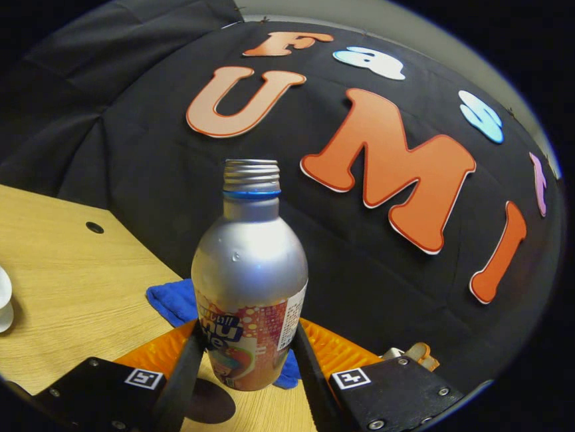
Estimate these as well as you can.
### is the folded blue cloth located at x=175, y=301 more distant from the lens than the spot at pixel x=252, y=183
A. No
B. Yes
B

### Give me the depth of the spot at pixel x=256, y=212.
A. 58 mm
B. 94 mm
B

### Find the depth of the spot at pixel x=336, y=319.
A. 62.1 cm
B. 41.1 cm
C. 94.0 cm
B

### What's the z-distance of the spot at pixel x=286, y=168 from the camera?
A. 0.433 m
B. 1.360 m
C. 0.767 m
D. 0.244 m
A

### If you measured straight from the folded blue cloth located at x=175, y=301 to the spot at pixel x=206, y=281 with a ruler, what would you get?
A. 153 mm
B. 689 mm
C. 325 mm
C

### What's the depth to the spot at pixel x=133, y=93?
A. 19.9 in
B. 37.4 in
A

